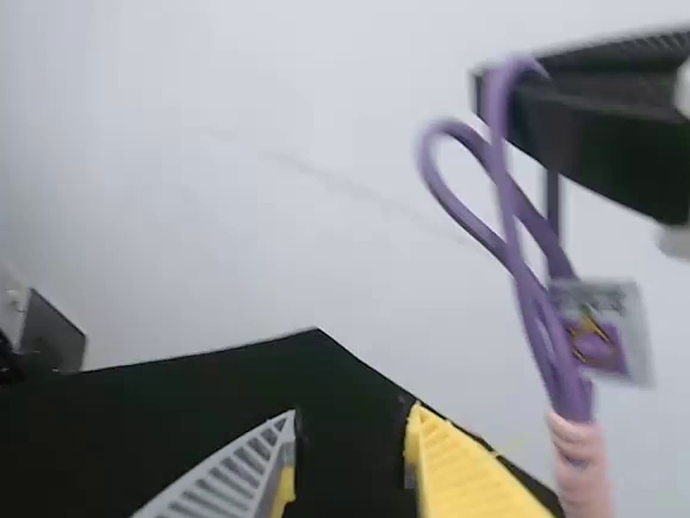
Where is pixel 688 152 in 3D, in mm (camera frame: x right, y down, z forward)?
(71, -22, 113)

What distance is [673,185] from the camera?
4.69 inches

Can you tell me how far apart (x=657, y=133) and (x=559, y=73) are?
3.9cm

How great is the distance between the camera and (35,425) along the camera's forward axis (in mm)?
392

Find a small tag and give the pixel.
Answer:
(597, 333)

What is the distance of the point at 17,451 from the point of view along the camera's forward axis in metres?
0.37

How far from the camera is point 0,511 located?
1.133 ft

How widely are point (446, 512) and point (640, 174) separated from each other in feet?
0.28

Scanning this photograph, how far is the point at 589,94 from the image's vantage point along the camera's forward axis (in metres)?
0.13

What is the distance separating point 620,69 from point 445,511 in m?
0.12

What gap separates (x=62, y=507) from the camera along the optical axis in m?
0.36

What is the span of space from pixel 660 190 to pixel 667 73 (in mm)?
34

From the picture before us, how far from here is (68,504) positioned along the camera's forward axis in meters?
0.36

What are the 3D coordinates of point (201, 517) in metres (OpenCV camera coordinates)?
(-0.022, 0.040, 0.084)

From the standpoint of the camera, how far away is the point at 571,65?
0.477ft
